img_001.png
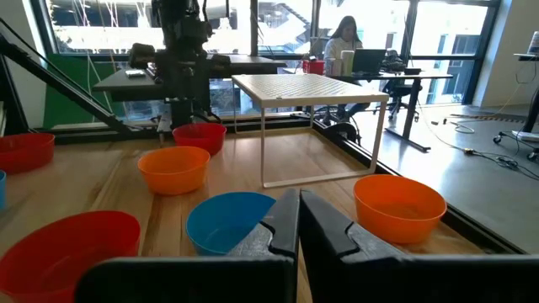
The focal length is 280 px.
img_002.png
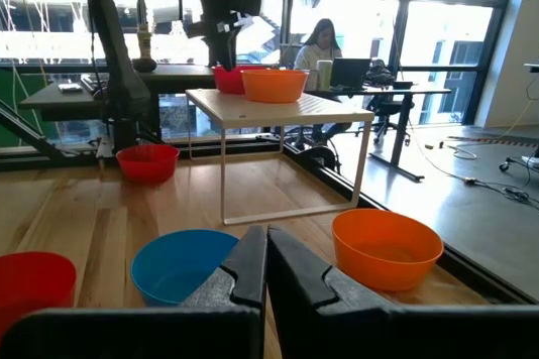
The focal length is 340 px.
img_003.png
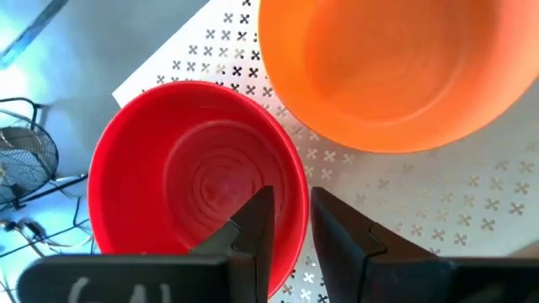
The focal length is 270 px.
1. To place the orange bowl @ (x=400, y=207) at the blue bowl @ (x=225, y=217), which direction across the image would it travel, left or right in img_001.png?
Left.
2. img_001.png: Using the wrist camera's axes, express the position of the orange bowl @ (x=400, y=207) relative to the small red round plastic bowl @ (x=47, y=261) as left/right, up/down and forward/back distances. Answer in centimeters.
Right: 43.5 centimetres, up: 3.6 centimetres, forward: 11.7 centimetres.
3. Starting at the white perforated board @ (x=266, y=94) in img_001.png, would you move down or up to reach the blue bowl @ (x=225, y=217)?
Down.
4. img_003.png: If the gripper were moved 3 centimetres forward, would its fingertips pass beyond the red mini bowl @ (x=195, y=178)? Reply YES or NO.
NO.
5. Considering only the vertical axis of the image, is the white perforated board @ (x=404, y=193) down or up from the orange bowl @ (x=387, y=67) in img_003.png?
Down.
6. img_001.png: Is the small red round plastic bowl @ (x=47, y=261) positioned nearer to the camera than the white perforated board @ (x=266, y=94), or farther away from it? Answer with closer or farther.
Closer.
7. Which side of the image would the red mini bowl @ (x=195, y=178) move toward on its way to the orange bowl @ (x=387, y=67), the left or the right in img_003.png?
Right.
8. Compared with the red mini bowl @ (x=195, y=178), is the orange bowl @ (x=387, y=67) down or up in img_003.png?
Up.
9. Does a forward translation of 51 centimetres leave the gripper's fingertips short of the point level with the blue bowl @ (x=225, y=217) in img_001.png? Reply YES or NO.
NO.
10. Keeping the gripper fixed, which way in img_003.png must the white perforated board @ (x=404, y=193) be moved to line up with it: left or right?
Left.
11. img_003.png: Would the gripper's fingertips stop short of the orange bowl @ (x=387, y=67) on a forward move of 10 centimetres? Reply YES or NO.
NO.
